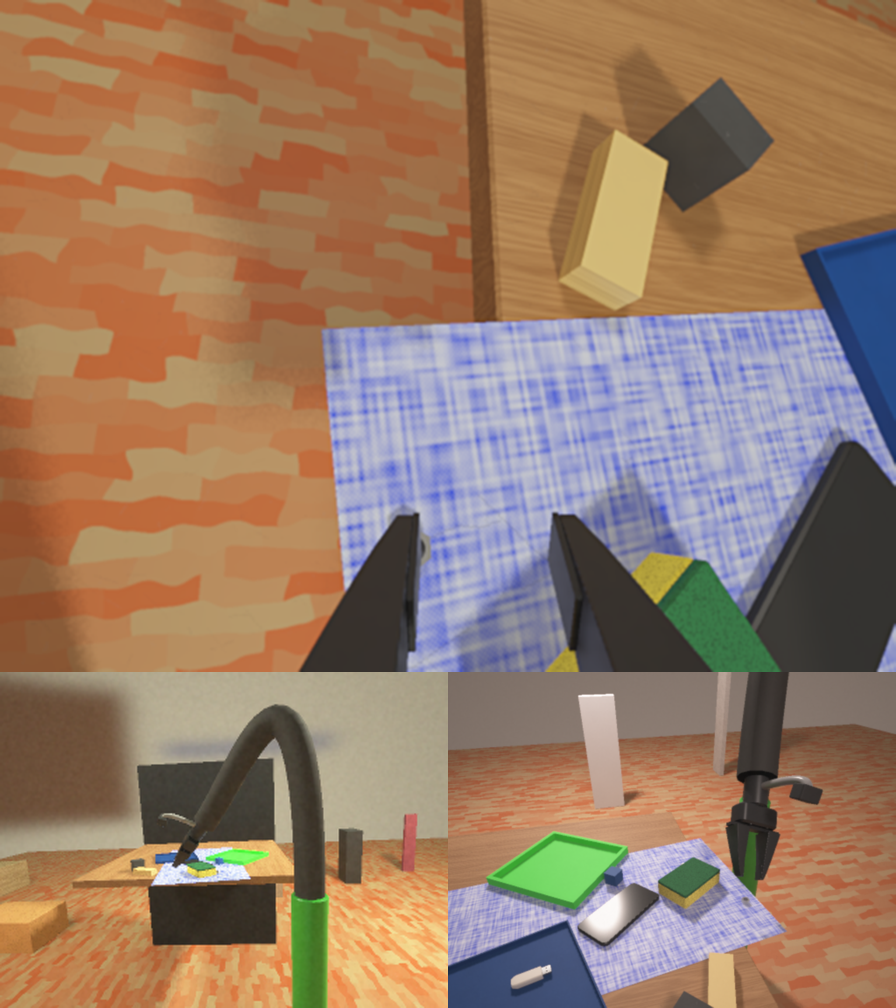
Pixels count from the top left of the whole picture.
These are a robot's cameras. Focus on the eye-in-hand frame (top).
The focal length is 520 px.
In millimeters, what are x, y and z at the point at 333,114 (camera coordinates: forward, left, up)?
(1038, 229, 446)

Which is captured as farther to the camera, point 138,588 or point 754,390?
point 138,588

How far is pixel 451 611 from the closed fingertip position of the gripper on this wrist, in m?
0.070

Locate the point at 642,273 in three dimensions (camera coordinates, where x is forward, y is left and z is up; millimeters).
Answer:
(245, -92, 30)

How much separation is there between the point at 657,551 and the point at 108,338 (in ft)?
2.736

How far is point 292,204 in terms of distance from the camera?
0.954 meters

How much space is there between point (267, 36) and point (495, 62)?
3.162ft

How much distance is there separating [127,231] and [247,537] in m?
0.524

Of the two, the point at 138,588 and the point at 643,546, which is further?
the point at 138,588

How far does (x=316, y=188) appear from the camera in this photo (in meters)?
0.981

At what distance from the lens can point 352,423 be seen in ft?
0.645

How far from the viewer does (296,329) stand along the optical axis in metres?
0.895

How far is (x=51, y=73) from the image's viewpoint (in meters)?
0.864

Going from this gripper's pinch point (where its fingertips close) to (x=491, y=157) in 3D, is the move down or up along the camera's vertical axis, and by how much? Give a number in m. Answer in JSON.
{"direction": "up", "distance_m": 0.144}

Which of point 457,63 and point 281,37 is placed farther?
point 457,63

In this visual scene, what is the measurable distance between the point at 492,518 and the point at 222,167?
0.915 meters

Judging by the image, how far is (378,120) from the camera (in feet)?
3.517

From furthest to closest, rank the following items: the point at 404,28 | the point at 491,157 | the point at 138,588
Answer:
the point at 404,28
the point at 138,588
the point at 491,157

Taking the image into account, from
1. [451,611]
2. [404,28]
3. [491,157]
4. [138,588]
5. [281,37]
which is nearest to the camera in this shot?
[451,611]

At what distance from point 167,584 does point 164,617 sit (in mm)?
41

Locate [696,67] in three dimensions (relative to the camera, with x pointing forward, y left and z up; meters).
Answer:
(0.339, -0.163, 0.177)

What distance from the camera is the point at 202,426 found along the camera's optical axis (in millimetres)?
802

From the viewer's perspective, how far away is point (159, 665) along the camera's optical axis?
704 millimetres

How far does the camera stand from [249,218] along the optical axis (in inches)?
36.14

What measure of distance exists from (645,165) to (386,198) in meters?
0.816

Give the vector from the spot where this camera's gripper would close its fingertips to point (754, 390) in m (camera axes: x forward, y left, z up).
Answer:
(0.137, -0.155, 0.025)

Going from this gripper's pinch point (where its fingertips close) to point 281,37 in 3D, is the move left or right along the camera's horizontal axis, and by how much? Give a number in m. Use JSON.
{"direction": "left", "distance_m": 0.348}
